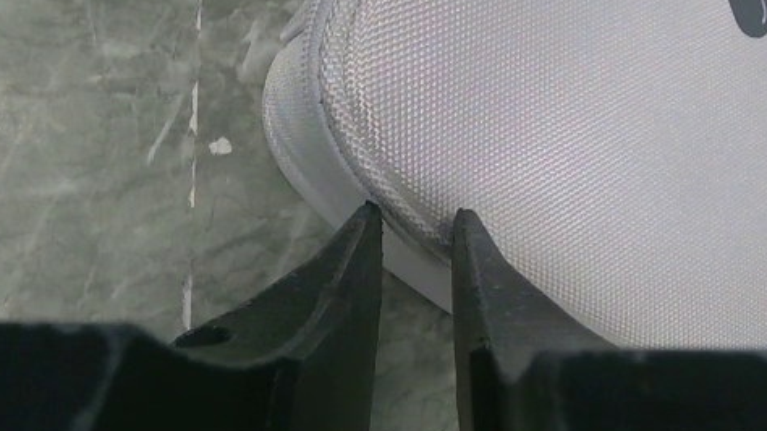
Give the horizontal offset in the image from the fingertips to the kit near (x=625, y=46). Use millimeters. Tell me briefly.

Estimate: 55 mm to the right.

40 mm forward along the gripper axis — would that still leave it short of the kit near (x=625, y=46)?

yes

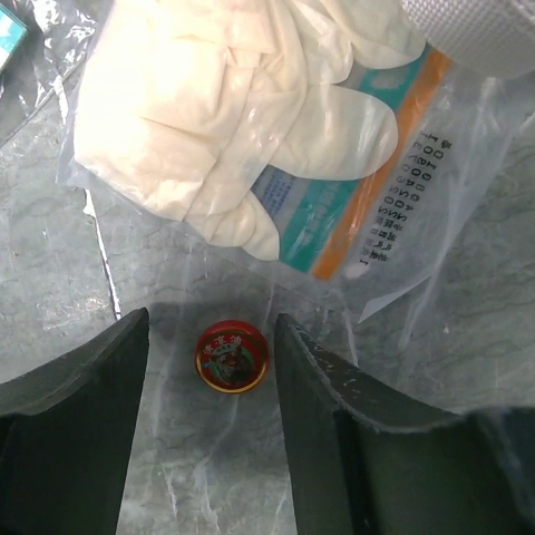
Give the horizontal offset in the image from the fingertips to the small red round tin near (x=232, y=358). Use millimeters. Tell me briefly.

Estimate: 8 mm to the right.

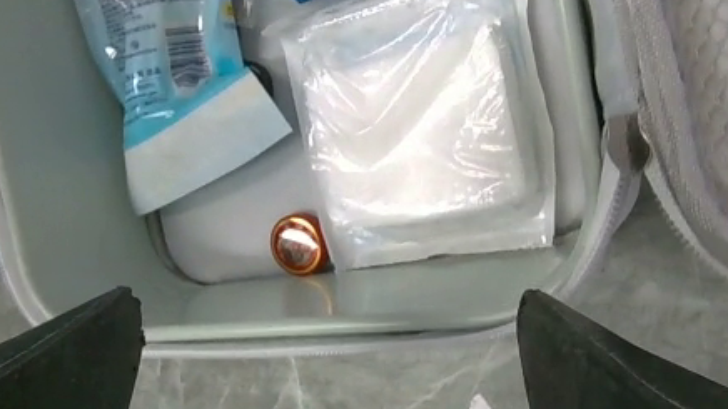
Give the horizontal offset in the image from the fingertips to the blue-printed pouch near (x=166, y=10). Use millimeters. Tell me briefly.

Estimate: 69 mm to the left.

